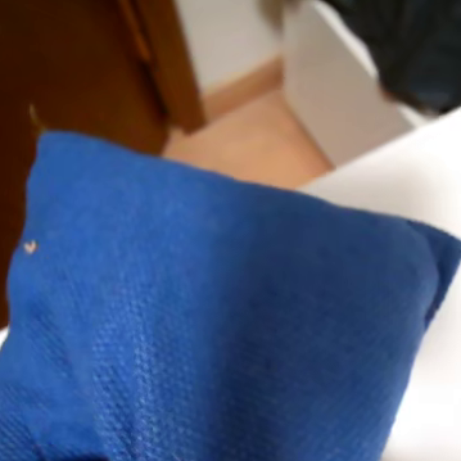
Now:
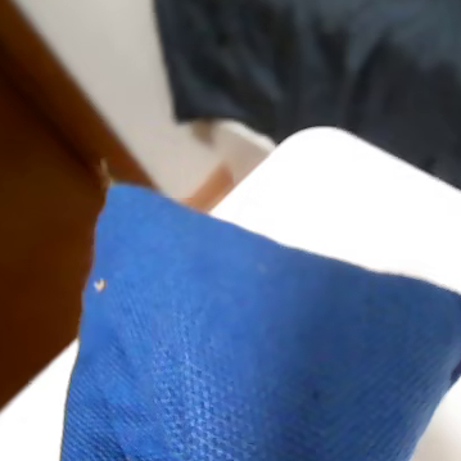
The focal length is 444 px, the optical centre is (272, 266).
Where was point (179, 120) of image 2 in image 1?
out of view
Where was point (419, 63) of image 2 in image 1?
out of view
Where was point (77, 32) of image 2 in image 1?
out of view
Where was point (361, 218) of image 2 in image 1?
out of view
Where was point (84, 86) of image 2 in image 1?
out of view
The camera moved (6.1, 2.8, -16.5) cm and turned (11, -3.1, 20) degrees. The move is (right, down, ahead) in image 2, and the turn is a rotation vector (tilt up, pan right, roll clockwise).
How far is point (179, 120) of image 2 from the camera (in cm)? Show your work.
Same point in image 1: out of view, so can't triangulate
Estimated depth ≈ 72.1 cm
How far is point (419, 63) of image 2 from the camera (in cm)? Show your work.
Same point in image 1: out of view, so can't triangulate
Estimated depth ≈ 40.3 cm
